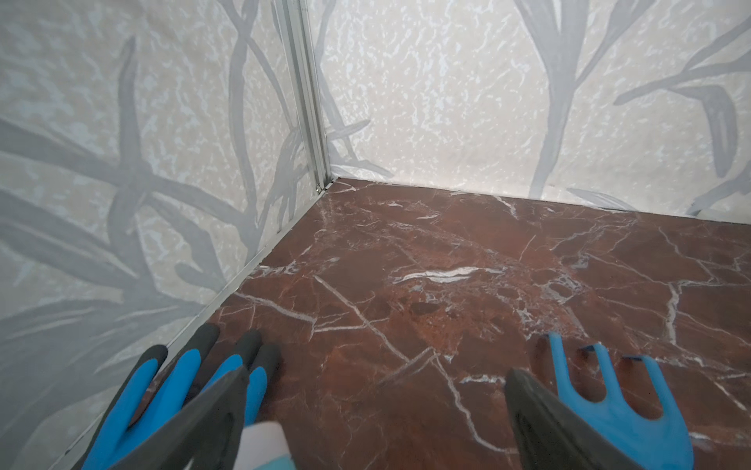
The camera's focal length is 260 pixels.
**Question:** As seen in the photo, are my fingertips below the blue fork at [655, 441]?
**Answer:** no

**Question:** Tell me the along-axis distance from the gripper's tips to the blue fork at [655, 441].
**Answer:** ~26 millimetres

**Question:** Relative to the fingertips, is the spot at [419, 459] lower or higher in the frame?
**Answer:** lower

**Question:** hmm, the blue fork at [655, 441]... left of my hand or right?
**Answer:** right

